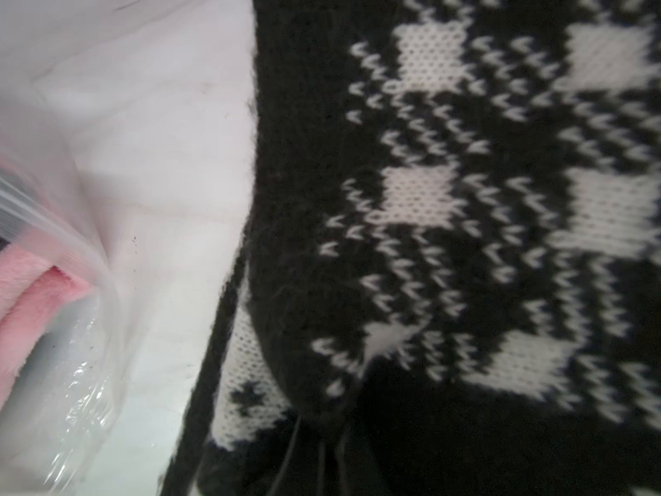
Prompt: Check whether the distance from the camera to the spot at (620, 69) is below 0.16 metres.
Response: Yes

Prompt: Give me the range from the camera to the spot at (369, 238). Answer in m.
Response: Roughly 0.084 metres

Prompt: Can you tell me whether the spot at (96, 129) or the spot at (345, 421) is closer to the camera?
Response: The spot at (345, 421)

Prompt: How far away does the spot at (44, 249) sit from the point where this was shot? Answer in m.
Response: Roughly 0.168 metres

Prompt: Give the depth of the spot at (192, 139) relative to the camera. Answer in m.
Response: Roughly 0.192 metres

